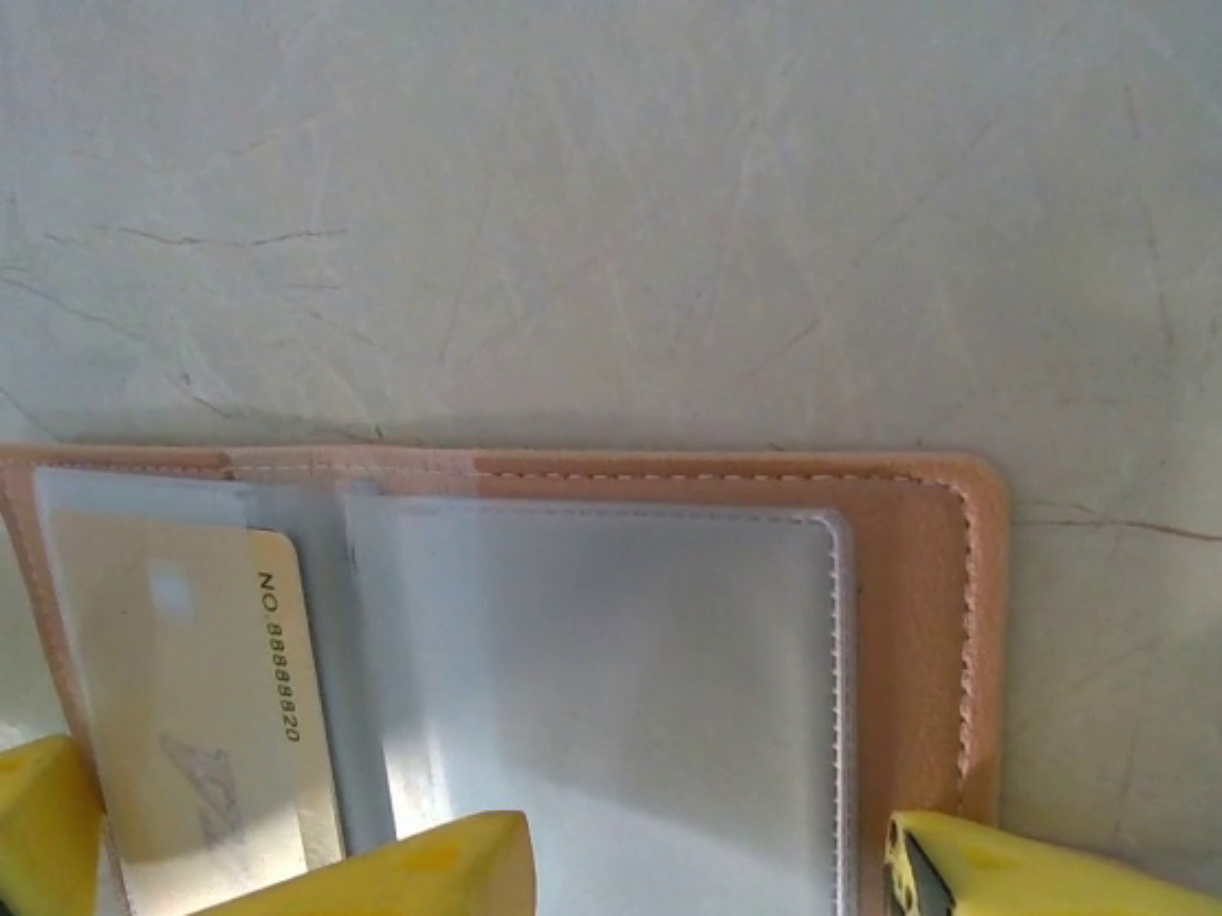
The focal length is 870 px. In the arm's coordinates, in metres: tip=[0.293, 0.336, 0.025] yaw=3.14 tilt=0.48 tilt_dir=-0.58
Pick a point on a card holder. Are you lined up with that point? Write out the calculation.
Card holder: at (903, 518)
Going straight down, the gripper lands at: (741, 813)
Gap right in the picture ≈ 0.018 m
Gap up in the picture ≈ 0.037 m
Picture right, in the arm's axes = (cos(yaw), sin(yaw)) = (cos(3.14), sin(3.14)) = (-1.000, 0.002)
Picture up, in the arm's axes = (-sin(yaw), cos(yaw)) = (-0.002, -1.000)
Move = gap right * picture right + gap up * picture up = 0.018 * (-1.000, 0.002) + 0.037 * (-0.002, -1.000) = (-0.018, -0.037) m
Goal = tip + move = (0.293, 0.336) + (-0.018, -0.037) = (0.275, 0.299) m
Distance to move = sqrt((-0.018)^2 + (-0.037)^2) = 0.041 m
Lined up (within 0.02 m)? 0.041 >= 0.02, so no
